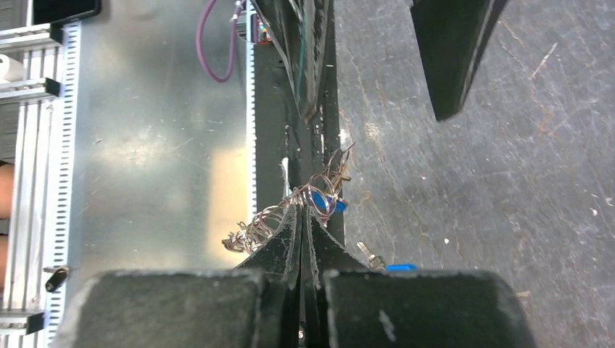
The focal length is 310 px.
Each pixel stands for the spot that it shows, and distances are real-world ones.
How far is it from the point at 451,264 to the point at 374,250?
0.112 metres

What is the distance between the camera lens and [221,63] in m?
0.550

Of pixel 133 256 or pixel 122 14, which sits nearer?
pixel 133 256

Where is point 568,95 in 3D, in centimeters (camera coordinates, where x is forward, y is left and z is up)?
(45.7, -38.7, 11.7)

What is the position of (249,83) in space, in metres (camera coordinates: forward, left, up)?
(0.536, 0.098, 0.158)

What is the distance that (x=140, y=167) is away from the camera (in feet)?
1.810

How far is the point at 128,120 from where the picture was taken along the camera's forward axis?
566 mm

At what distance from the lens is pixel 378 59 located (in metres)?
0.509

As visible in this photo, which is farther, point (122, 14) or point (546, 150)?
point (122, 14)

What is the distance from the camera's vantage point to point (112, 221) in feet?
1.799

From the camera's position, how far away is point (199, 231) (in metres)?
0.520

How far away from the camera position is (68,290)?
546 mm

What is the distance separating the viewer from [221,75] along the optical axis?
0.547 metres

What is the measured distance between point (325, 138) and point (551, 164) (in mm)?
332

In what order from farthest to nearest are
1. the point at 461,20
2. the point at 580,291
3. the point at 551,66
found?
the point at 551,66
the point at 580,291
the point at 461,20

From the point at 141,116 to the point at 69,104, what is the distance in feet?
0.517

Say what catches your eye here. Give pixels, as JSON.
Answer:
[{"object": "wire ring", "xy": [320, 190]}]

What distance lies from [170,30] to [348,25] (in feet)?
1.076
